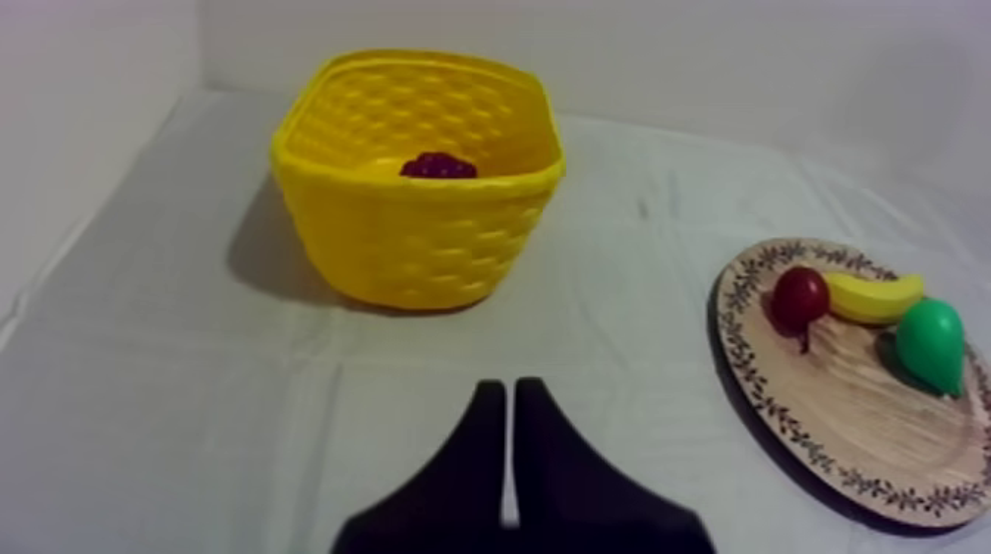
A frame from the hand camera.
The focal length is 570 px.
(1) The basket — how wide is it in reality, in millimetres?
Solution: around 176 millimetres
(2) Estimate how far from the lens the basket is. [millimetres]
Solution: around 333 millimetres
